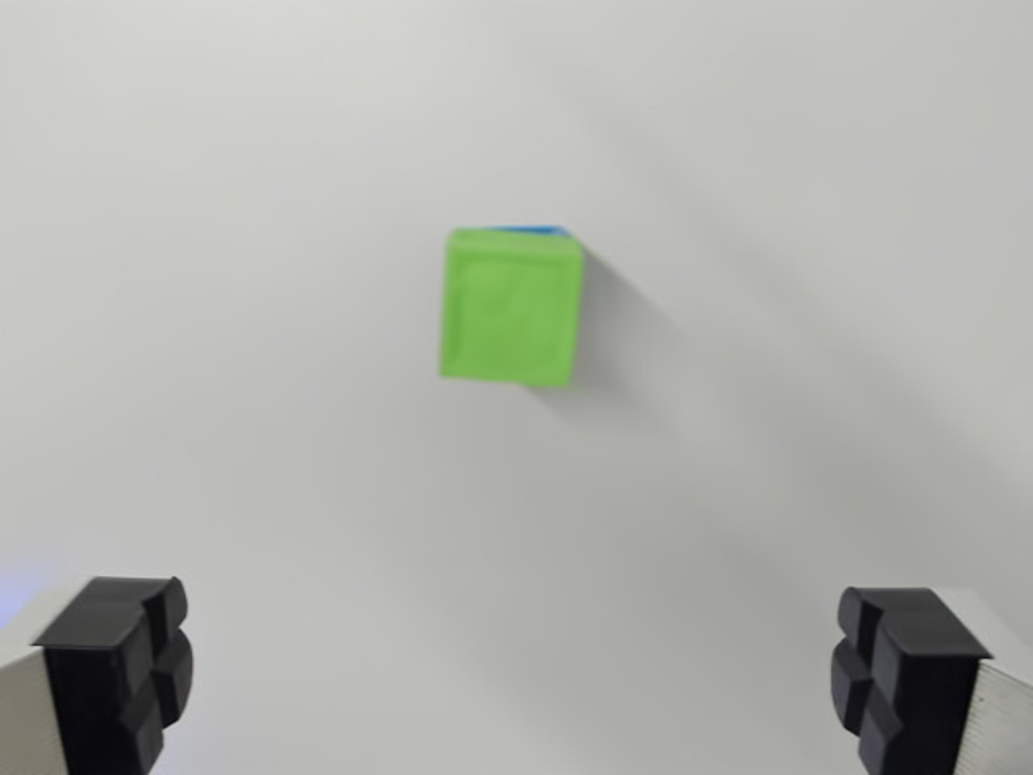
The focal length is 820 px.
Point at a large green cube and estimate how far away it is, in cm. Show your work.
Location: (510, 281)
Edges: (445, 301), (577, 309)
Apparent size = sqrt((577 - 445)**2 + (309 - 301)**2) = 132 px
Real size ~ 5.2 cm
Distance from the camera = focal length * real size / apparent size = 820 * 5.2 / 132 = 32.3 cm
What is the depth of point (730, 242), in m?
0.418
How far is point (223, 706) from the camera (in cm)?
48.6
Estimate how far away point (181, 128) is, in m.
0.399
